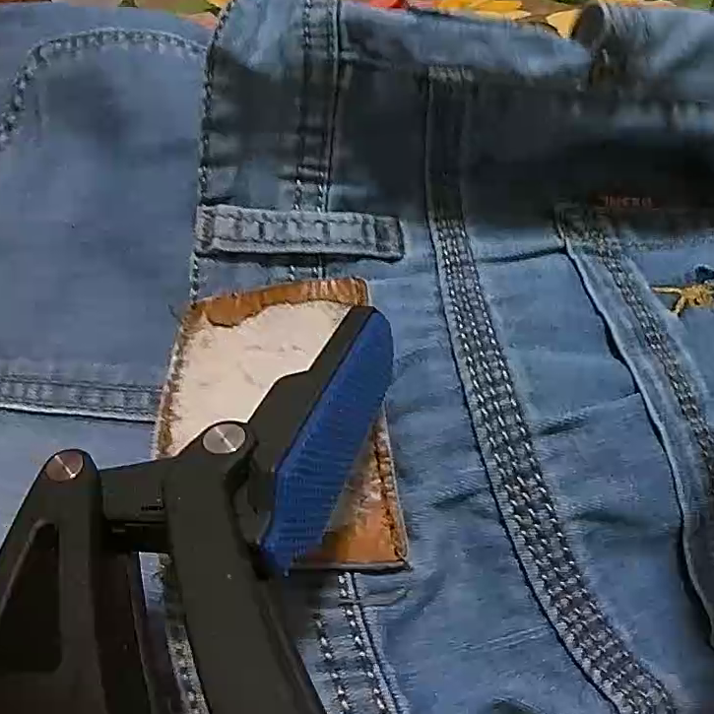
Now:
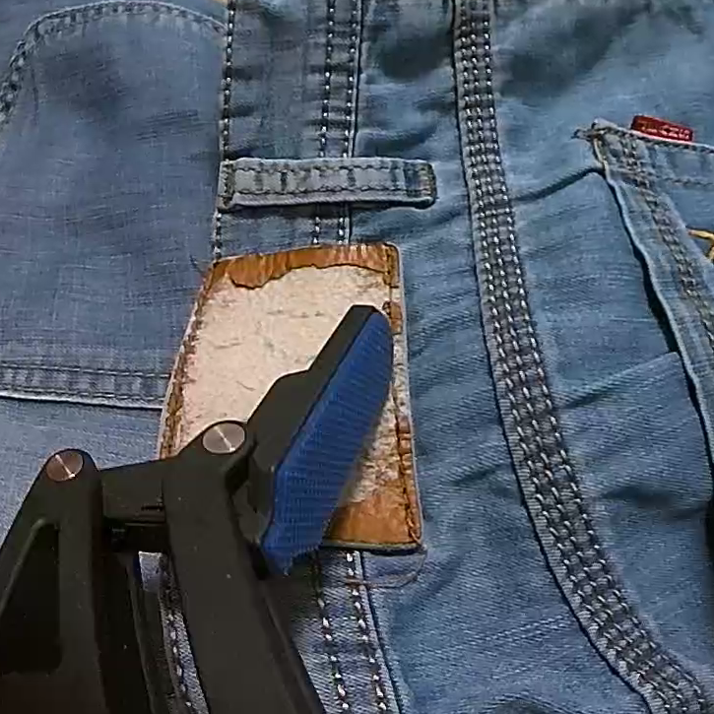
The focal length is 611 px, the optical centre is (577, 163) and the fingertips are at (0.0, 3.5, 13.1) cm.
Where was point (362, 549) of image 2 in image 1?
[353, 570]
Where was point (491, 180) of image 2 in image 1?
[456, 243]
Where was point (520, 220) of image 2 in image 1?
[485, 276]
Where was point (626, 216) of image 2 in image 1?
[588, 283]
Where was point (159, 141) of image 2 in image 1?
[164, 167]
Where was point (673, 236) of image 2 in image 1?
[636, 297]
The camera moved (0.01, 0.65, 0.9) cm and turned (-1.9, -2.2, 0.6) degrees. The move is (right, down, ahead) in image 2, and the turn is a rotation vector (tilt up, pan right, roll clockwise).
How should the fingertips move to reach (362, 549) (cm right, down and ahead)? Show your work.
In image 1: (353, 570)
Lens distortion: too large to triangulate
Estimated depth: about 8.3 cm
Right of the camera: about -3.6 cm
Down from the camera: about 6.5 cm
From the fingertips = (right, down, depth) - fingertips = (-3.6, 6.5, 8.3) - (0.0, 3.5, 13.1) = (-3.6, 3.0, -4.8) cm
Is that point where the fingertips would close? no
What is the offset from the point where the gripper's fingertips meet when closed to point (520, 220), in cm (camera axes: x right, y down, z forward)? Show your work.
In image 1: (485, 276)
Lens distortion: too large to triangulate
Estimated depth: about 13.7 cm
Right of the camera = (x - centre x) * depth / focal length = (520 - 577) * 13.7 / 611 = -1.3 cm
Down from the camera = (y - centre y) * depth / focal length = (220 - 163) * 13.7 / 611 = 1.3 cm
From the fingertips = (right, down, depth) - fingertips = (-1.3, 1.3, 13.7) - (0.0, 3.5, 13.1) = (-1.3, -2.2, 0.6) cm
Is that point where the fingertips would close? no
